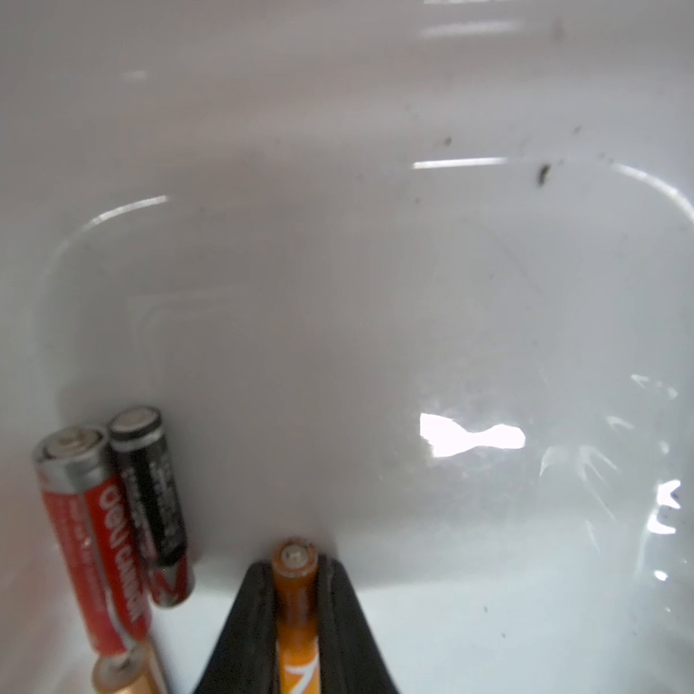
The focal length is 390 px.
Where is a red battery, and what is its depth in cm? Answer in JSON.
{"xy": [74, 466], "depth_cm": 7.4}
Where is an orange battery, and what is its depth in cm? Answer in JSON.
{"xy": [294, 555], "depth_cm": 8.8}
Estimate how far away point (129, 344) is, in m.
0.08
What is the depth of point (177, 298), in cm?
7.2
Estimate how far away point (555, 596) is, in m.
0.09
